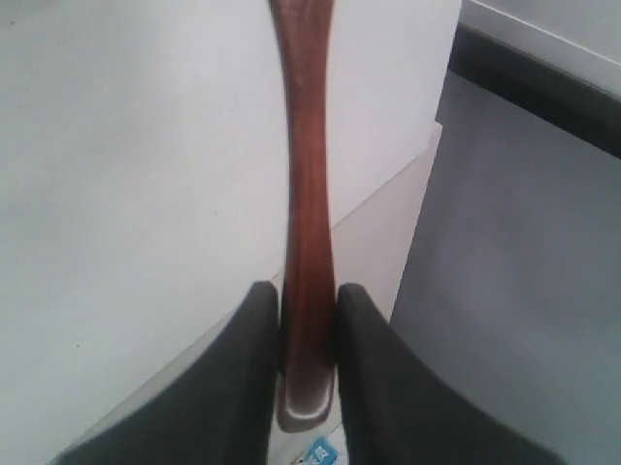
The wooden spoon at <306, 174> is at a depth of 0.11 m.
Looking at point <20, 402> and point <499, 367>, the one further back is point <499, 367>.
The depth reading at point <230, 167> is 0.38 m.
